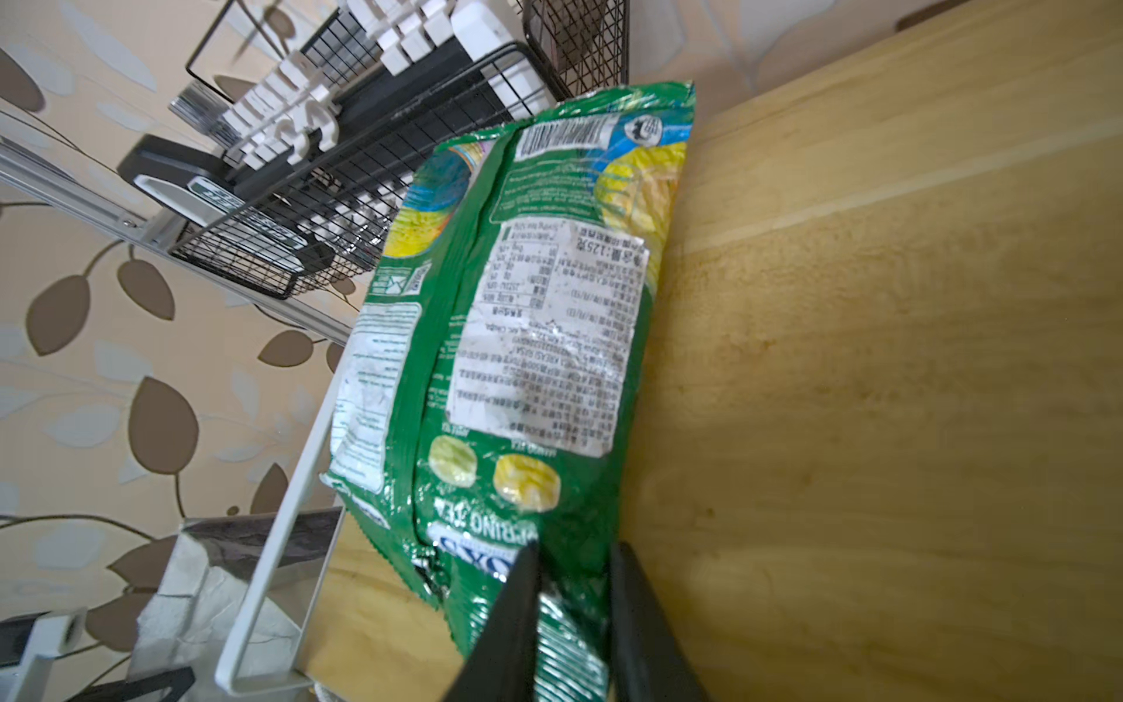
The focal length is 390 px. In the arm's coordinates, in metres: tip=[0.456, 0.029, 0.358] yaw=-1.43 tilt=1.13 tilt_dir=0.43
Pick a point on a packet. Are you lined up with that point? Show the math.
Packet: at (522, 340)
Going straight down, the gripper lands at: (571, 566)
Offset right in the image ≈ -0.002 m
Offset up in the image ≈ 0.049 m
Image right, in the arm's axes = (cos(yaw), sin(yaw)) = (cos(-1.43), sin(-1.43)) = (0.140, -0.990)
Image up, in the arm's axes = (-sin(yaw), cos(yaw)) = (0.990, 0.140)
Move = offset right × image right + offset up × image up = -0.002 × (0.140, -0.990) + 0.049 × (0.990, 0.140) = (0.048, 0.009) m
Target = tip + move = (0.456, 0.029) + (0.048, 0.009) = (0.504, 0.038) m
Length of the move = √(0.048² + 0.009²) = 0.049 m
Lined up (within 0.02 m)? 0.049 ≥ 0.02, so no
